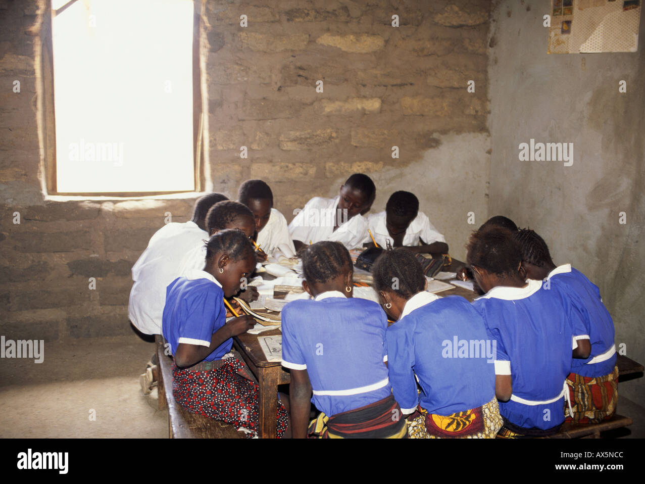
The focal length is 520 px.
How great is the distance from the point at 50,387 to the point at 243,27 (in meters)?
3.17

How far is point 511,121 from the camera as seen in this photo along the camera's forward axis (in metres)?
4.72

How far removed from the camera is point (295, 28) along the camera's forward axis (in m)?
4.48

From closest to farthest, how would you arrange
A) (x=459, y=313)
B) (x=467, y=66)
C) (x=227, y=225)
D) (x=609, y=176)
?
(x=459, y=313) < (x=227, y=225) < (x=609, y=176) < (x=467, y=66)

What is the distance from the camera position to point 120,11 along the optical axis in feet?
13.8

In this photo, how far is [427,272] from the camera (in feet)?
10.5

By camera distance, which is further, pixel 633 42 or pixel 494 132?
pixel 494 132

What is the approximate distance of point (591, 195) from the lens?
12.2 feet

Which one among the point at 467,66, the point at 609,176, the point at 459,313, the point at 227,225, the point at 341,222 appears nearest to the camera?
the point at 459,313

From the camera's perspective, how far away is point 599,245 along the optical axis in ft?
11.9

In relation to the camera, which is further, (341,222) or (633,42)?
(341,222)

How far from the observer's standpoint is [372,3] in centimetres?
460

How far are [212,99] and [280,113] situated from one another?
1.92 feet

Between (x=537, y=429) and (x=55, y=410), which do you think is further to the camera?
(x=55, y=410)

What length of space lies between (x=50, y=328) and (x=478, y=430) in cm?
367

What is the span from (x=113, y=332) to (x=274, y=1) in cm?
313

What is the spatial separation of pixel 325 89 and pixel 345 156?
0.61 m

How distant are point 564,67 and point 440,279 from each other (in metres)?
2.11

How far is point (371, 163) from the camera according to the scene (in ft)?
15.8

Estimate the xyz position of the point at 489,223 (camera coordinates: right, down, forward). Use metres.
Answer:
(0.97, -0.11, 3.02)

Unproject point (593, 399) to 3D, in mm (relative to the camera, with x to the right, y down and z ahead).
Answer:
(1165, 677, 2240)

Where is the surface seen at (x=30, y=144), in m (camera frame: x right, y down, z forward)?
(-2.30, -0.76, 4.06)

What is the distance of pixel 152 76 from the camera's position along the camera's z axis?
14.3 ft
